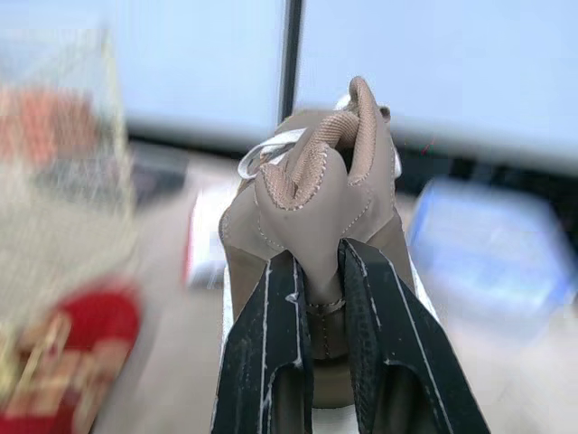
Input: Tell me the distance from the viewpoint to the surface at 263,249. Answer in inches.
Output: It's 4.3 in away.
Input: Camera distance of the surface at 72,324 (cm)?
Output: Maybe 25.5 cm.
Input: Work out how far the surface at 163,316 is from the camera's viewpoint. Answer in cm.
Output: Roughly 31.7 cm.
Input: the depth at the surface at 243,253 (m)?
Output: I'd say 0.118 m.
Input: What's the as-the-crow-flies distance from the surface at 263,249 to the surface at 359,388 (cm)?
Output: ~5.1 cm
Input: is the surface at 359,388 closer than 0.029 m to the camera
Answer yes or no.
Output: no
